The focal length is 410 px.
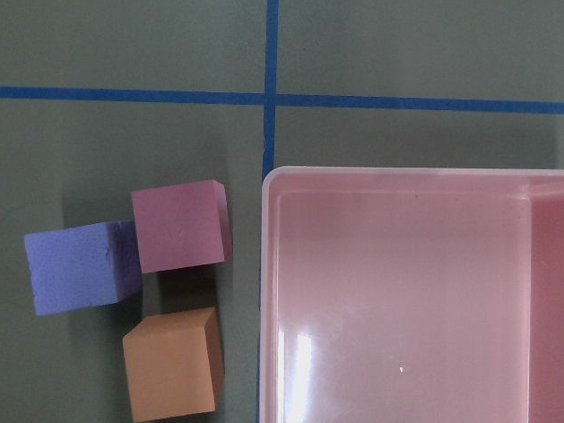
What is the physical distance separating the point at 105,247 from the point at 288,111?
0.186 m

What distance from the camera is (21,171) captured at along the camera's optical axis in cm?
35.5

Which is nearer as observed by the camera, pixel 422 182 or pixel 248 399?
pixel 422 182

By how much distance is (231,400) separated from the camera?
0.362 m

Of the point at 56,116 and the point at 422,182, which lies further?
the point at 56,116

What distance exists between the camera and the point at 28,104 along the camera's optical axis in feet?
1.164

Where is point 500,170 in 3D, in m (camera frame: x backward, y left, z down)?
(-0.266, -0.141, -0.026)

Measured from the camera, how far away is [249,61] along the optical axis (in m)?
0.360

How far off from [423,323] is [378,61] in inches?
9.23

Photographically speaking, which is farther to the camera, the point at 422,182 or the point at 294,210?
the point at 294,210

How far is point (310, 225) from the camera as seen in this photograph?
36.1 cm

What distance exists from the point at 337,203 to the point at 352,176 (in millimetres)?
83

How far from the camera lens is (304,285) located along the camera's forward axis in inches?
14.24

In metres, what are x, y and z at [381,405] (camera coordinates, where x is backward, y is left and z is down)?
(-0.364, -0.087, 0.171)

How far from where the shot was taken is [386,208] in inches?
14.24

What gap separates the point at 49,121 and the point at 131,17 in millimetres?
114

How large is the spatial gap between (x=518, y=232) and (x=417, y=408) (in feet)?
0.589

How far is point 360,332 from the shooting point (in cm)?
36.3

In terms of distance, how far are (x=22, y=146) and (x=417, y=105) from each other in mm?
345

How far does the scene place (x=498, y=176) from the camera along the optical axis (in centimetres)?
27.0

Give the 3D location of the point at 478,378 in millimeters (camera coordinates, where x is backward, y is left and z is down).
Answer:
(-366, -174, 148)
